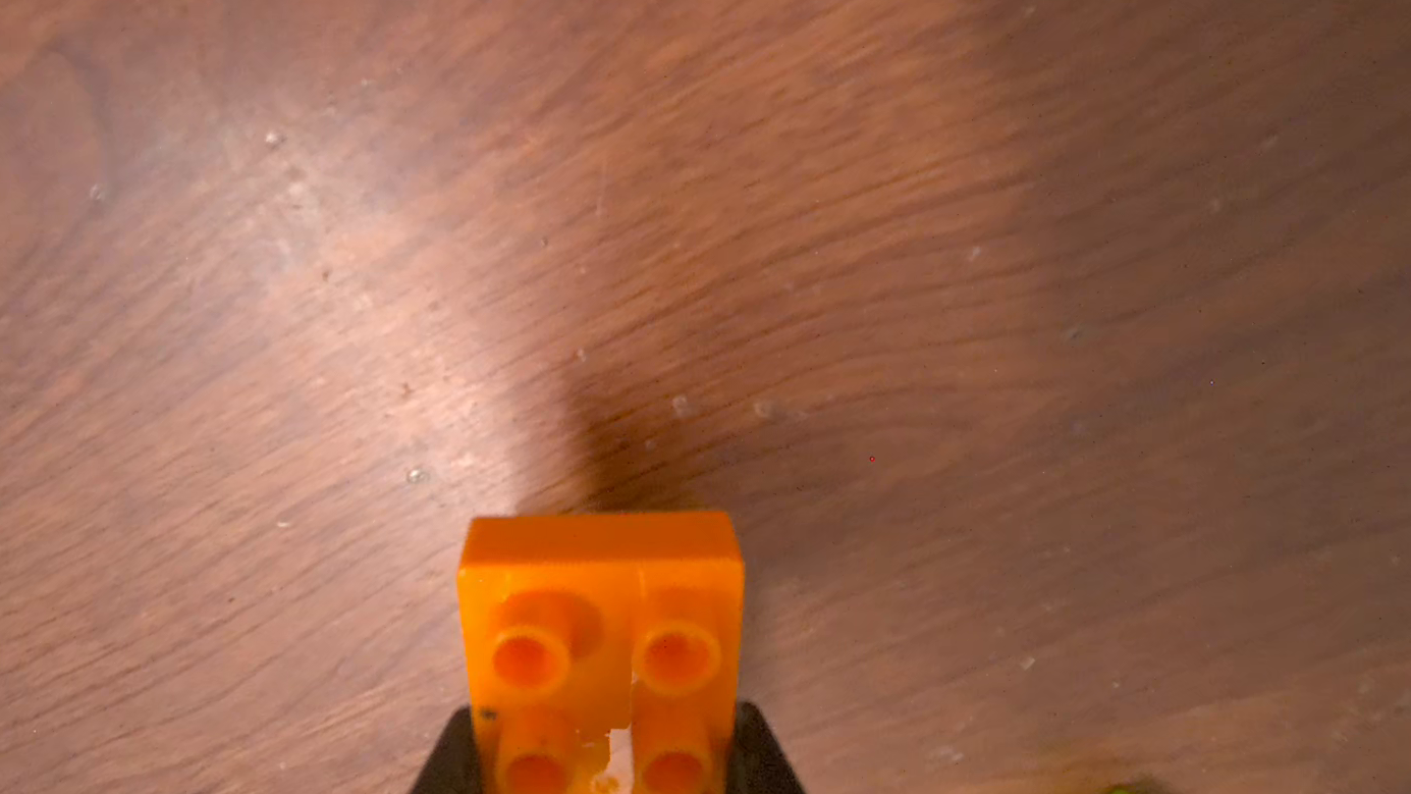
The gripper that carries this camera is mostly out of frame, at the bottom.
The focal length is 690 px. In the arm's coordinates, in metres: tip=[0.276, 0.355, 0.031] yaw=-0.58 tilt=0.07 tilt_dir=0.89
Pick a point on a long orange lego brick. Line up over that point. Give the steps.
Long orange lego brick: at (601, 606)
Spot straight below the gripper: (621, 750)
Gap right in the picture ≈ -0.002 m
Gap up in the picture ≈ 0.027 m
Picture right, in the arm's axes = (cos(yaw), sin(yaw)) = (cos(-0.58), sin(-0.58)) = (0.836, -0.548)
Picture up, in the arm's axes = (-sin(yaw), cos(yaw)) = (0.548, 0.836)
Move = gap right × picture right + gap up × picture up = -0.002 × (0.836, -0.548) + 0.027 × (0.548, 0.836) = (0.013, 0.024) m
Target = tip + move = (0.276, 0.355) + (0.013, 0.024) = (0.289, 0.379) m
Length of the move = √(0.013² + 0.024²) = 0.027 m
Lined up before moving (within 0.02 m)? 0.027 ≥ 0.02, so no
